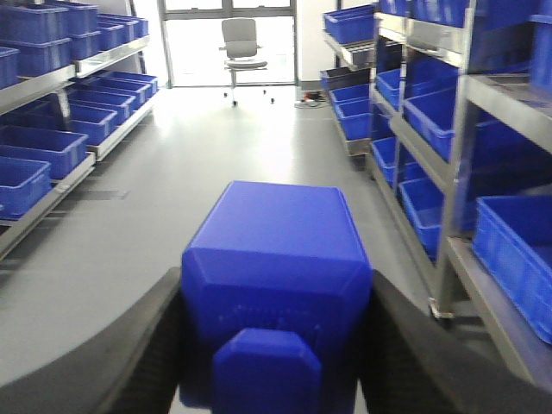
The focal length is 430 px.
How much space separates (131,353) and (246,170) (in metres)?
2.95

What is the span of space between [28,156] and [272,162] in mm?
1544

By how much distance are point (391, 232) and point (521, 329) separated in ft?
3.93

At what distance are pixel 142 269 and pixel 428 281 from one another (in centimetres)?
121.1

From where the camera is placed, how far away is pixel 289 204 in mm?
136

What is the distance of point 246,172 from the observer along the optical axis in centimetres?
298.5

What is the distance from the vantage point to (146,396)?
76 millimetres

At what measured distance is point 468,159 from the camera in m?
1.26

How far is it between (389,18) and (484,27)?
108.4 centimetres

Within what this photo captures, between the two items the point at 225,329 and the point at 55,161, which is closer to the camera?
the point at 225,329

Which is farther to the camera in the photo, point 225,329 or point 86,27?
point 86,27

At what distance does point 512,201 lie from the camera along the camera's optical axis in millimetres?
1237

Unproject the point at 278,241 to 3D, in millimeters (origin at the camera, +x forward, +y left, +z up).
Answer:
(110, -1, -13)

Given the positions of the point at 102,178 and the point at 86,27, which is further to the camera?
the point at 102,178

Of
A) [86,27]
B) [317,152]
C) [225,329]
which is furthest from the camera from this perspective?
[317,152]

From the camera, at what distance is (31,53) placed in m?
2.12

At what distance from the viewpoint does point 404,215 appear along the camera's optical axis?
76.46 inches

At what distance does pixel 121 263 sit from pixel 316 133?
219.2 cm

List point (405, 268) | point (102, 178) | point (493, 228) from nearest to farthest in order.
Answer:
point (493, 228) → point (405, 268) → point (102, 178)

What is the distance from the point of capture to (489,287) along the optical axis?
110.3 centimetres

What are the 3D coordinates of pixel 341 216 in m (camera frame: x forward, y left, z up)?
(0.127, -0.020, -0.007)

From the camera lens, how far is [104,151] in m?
2.97

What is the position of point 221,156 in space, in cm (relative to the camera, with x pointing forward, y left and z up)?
(328.8, 41.9, 28.2)
